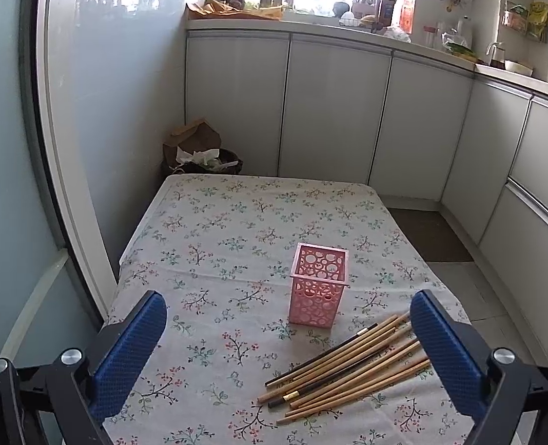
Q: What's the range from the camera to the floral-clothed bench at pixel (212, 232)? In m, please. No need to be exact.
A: about 0.61 meters
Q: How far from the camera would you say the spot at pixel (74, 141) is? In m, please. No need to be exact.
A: about 0.31 meters
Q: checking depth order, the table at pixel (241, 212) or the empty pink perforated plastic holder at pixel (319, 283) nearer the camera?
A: the empty pink perforated plastic holder
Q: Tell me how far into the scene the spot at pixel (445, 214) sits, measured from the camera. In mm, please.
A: about 1268 millimeters
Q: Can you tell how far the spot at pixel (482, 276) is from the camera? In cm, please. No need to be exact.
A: about 98 centimeters
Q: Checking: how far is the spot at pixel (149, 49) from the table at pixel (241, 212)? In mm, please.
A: about 544 millimeters
